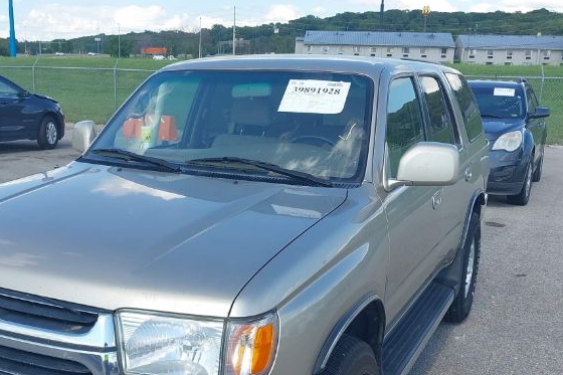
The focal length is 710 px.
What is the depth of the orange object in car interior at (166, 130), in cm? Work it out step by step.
Endpoints: (168, 115), (168, 141)
True size ≈ 14.5 cm
Size in pixels = 141 − 115 = 26 px
Depth = focal length × true size ÷ size in pixels = 710 × 14.5 ÷ 26 = 396.0 cm
